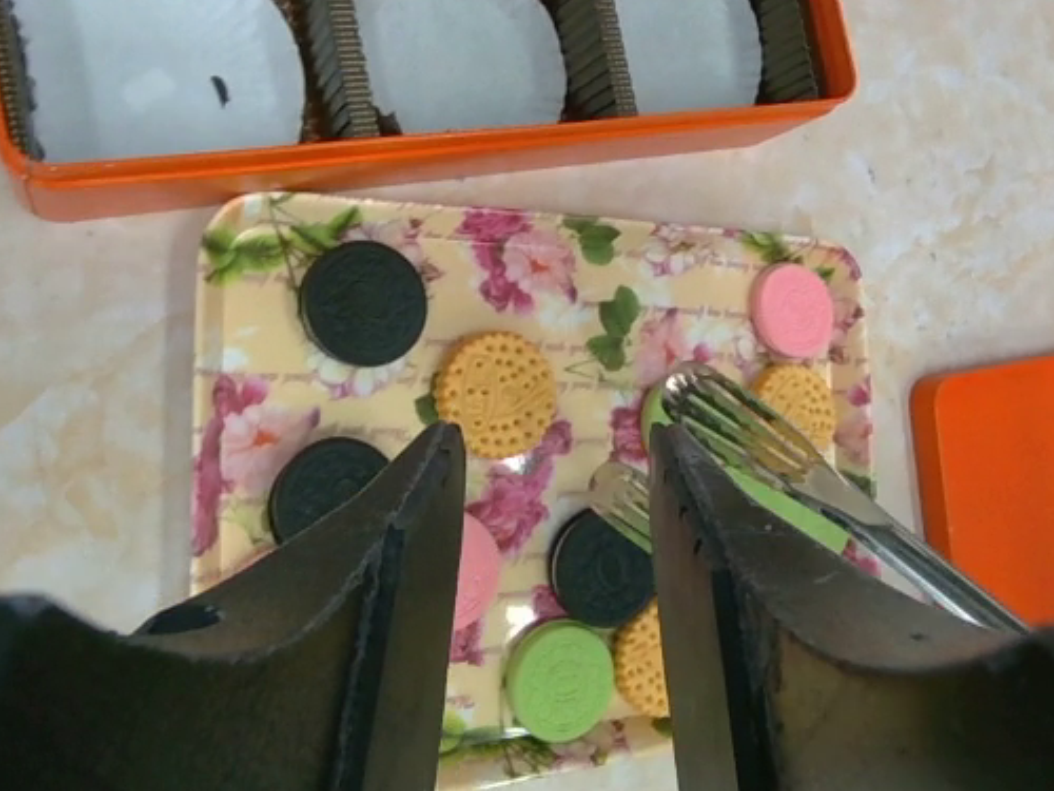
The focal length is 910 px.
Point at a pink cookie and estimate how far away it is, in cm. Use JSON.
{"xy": [791, 296], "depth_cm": 42.3}
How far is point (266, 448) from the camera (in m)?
0.321
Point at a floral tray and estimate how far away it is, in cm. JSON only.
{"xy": [622, 292], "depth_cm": 39.1}
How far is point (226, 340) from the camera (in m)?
0.320
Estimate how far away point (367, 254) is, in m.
0.333
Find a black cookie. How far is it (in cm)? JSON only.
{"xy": [363, 296], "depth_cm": 33.1}
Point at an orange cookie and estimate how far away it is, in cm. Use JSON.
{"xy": [492, 384], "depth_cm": 35.1}
